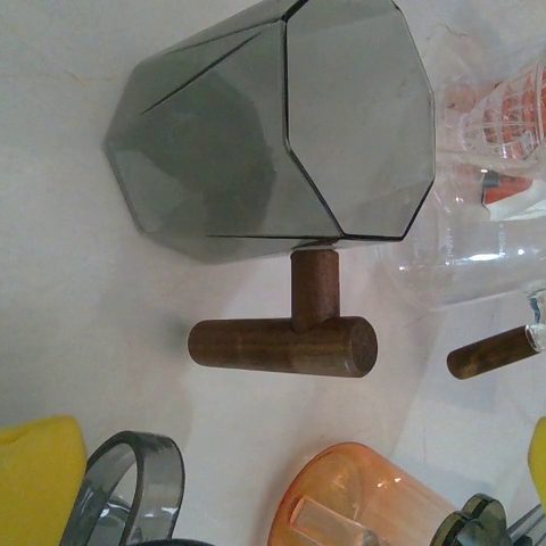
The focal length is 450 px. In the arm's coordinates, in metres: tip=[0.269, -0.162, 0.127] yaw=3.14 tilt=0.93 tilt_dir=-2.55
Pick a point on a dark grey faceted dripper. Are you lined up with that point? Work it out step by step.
Dark grey faceted dripper: at (276, 125)
Spot straight below the gripper: (88, 371)
Error right in the picture ≈ 0.011 m
Error up in the picture ≈ 0.073 m
Picture right, in the arm's axes = (cos(yaw), sin(yaw)) = (cos(3.14), sin(3.14)) = (-1.000, 0.002)
Picture up, in the arm's axes = (-sin(yaw), cos(yaw)) = (-0.002, -1.000)
Move = error right · picture right + error up · picture up = 0.011 · (-1.000, 0.002) + 0.073 · (-0.002, -1.000) = (-0.011, -0.073) m
New position = tip + move = (0.269, -0.162) + (-0.011, -0.073) = (0.258, -0.235) m
Distance to move = √((-0.011)² + (-0.073)²) = 0.074 m
Lined up (within 0.02 m)? 0.074 ≥ 0.02, so no
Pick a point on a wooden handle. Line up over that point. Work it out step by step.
Wooden handle: at (282, 345)
Spot straight below the gripper: (88, 371)
Error right in the picture ≈ 0.037 m
Error up in the picture ≈ 0.011 m
Picture right, in the arm's axes = (cos(yaw), sin(yaw)) = (cos(3.14), sin(3.14)) = (-1.000, 0.002)
Picture up, in the arm's axes = (-sin(yaw), cos(yaw)) = (-0.002, -1.000)
Move = error right · picture right + error up · picture up = 0.037 · (-1.000, 0.002) + 0.011 · (-0.002, -1.000) = (-0.037, -0.011) m
New position = tip + move = (0.269, -0.162) + (-0.037, -0.011) = (0.232, -0.173) m
Distance to move = √((-0.037)² + (-0.011)²) = 0.039 m
Lined up already (within 0.02 m)? 0.039 ≥ 0.02, so no
